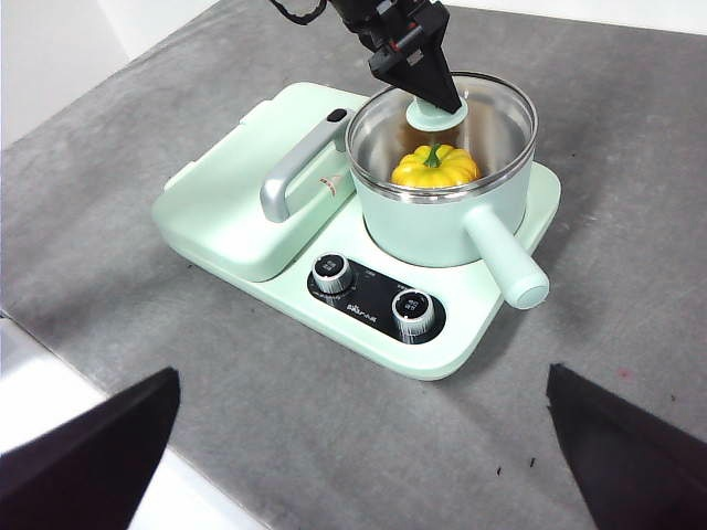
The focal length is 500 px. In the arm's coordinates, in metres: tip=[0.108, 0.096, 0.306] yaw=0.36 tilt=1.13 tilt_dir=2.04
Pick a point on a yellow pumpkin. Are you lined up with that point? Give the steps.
Yellow pumpkin: pixel (434, 167)
Where the gripper would land if lowered straight down: below the image
Gap right in the image ≈ 0.027 m
Gap up in the image ≈ 0.299 m
Image right, in the arm's axes = (cos(yaw), sin(yaw)) = (cos(0.36), sin(0.36)) = (0.936, 0.352)
Image up, in the arm's axes = (-sin(yaw), cos(yaw)) = (-0.352, 0.936)
Move = gap right × image right + gap up × image up = 0.027 × (0.936, 0.352) + 0.299 × (-0.352, 0.936) = (-0.080, 0.289) m
Target = tip + move = (0.108, 0.096) + (-0.080, 0.289) = (0.028, 0.385) m
Length of the move = √((-0.080)² + 0.289²) = 0.300 m
Lined up (within 0.02 m)? 0.300 ≥ 0.02, so no
